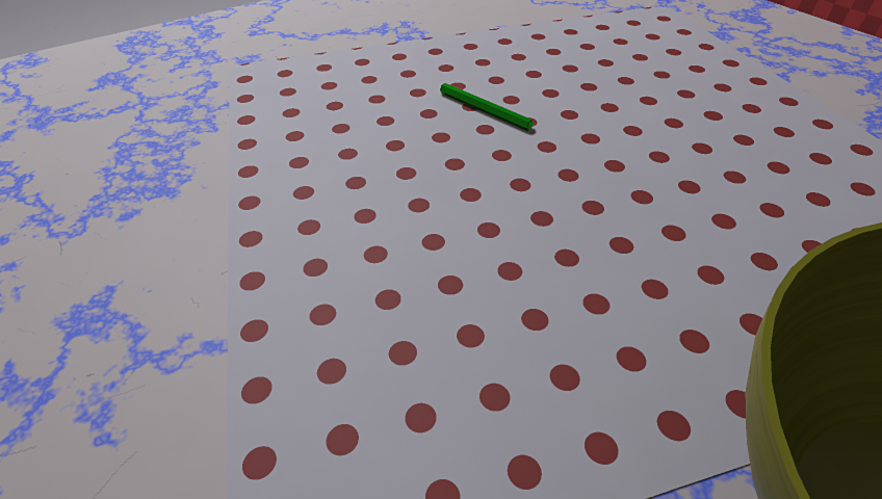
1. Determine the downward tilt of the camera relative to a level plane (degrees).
~46 deg
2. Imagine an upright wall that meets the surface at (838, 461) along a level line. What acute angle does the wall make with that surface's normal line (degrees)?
~0 deg
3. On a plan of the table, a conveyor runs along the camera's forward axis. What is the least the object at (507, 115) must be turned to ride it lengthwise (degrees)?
~47 deg
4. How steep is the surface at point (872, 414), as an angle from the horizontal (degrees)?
~50 deg
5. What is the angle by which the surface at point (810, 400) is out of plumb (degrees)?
~36 deg
